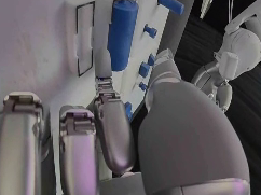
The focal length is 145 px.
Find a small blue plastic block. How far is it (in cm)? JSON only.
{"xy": [122, 33], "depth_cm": 12.6}
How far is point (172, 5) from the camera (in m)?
0.197
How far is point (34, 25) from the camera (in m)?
0.077
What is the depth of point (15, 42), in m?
0.070
